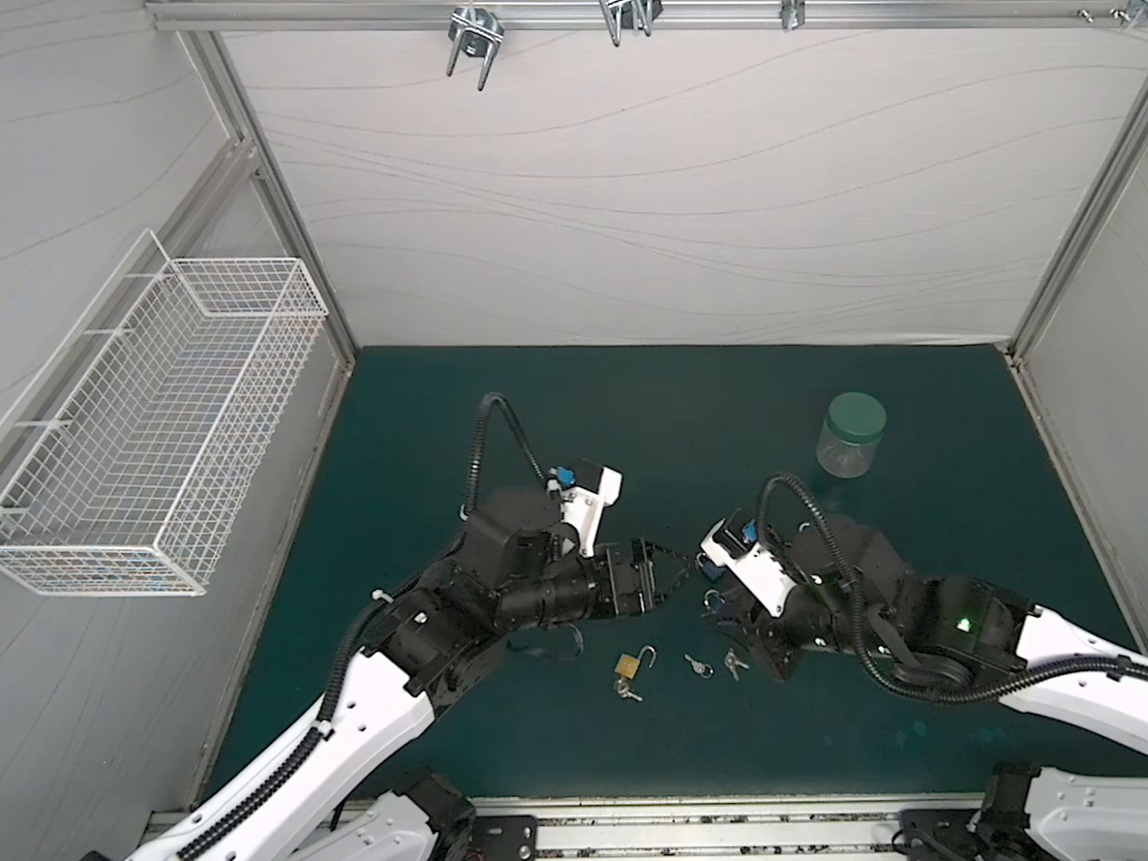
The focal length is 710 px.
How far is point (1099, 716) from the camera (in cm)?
47.3
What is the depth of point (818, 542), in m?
0.560
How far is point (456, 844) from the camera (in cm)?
65.7
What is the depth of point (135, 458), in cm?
69.8
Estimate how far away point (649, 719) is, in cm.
85.6
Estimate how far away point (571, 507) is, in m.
0.666
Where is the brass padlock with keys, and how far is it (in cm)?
(626, 667), 87.5 cm
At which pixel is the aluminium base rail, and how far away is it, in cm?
(617, 846), 76.7 cm
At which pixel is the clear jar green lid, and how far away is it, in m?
(846, 445), 1.027 m
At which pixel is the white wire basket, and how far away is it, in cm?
(131, 457), 69.8 cm
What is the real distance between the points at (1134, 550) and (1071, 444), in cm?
21.1
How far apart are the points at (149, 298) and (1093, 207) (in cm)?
122.3
